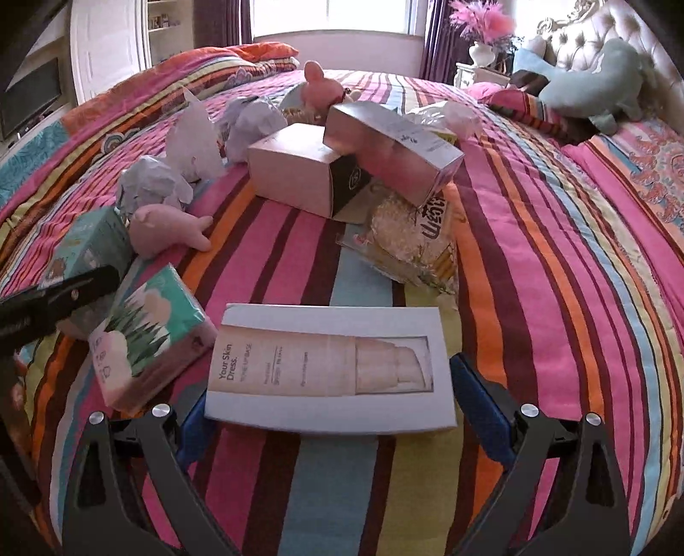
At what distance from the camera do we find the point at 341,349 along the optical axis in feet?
0.28

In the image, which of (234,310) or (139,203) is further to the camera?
(139,203)

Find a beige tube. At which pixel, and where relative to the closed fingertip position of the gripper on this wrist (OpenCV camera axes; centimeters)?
(330, 368), offset (-0.5, -1.0, -4.9)

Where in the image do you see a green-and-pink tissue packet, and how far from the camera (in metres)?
(149,338), 0.088 metres

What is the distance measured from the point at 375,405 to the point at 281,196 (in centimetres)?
15.3

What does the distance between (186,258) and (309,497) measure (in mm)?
149

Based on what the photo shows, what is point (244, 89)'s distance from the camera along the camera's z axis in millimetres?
592

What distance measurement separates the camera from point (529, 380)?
107 millimetres

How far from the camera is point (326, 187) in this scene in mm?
154

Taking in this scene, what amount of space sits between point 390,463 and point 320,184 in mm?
153

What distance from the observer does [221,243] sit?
0.16m

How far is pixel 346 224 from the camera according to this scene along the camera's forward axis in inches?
6.68

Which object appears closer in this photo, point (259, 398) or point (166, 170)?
point (259, 398)

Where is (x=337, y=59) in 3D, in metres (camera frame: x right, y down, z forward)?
(-0.046, -2.132, 1.810)

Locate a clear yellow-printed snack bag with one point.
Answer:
(411, 240)

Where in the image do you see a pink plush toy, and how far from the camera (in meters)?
[166, 227], 0.134 meters

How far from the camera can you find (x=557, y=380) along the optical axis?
10.5cm

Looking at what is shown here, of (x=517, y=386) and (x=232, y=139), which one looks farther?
(x=232, y=139)

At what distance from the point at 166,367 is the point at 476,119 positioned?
41.8cm

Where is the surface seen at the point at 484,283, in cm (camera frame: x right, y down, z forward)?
(8.8, -0.1, 14.6)

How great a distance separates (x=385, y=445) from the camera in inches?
3.54
